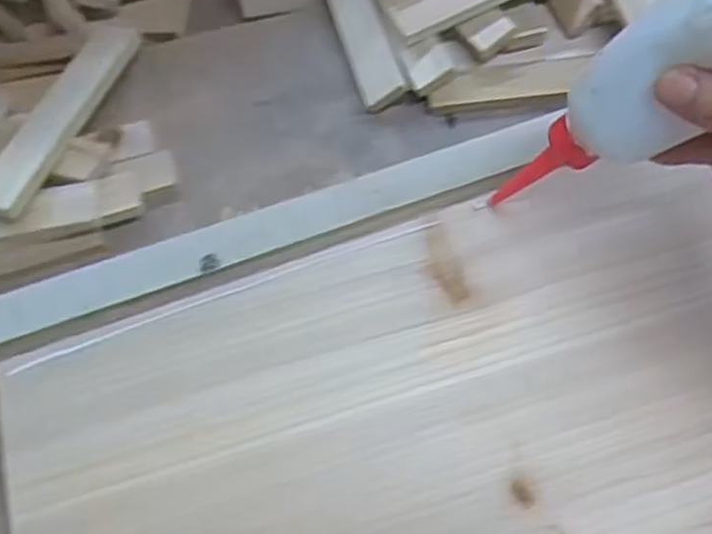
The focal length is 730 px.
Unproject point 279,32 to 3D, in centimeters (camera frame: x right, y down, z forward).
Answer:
(-5.2, -16.2, 51.7)

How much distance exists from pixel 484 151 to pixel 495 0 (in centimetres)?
10.7

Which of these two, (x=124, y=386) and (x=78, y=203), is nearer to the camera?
(x=124, y=386)

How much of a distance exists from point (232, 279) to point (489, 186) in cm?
15.9

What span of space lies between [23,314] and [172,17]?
0.825 ft

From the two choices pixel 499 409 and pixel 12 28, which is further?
pixel 12 28

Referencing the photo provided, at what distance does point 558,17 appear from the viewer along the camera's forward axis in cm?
49.3

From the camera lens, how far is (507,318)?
1.296 ft

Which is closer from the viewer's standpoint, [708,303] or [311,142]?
[708,303]

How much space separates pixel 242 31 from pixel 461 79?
0.514 feet

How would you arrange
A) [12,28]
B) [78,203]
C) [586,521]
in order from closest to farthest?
[586,521] < [78,203] < [12,28]

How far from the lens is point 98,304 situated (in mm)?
417

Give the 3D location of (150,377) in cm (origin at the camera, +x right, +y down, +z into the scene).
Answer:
(-10.7, 5.8, 39.2)

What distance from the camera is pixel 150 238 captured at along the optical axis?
17.60 inches

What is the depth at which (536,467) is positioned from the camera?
36.1 centimetres

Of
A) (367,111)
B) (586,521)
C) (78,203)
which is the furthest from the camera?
(367,111)

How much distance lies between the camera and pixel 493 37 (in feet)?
1.539

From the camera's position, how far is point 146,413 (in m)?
0.385

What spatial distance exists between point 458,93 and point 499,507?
10.40 inches

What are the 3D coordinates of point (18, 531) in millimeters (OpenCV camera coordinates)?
(-164, 129, 366)

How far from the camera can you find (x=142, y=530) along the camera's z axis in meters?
0.365

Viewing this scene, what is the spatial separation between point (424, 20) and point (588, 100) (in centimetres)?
16.3

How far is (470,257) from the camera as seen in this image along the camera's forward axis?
1.374 ft
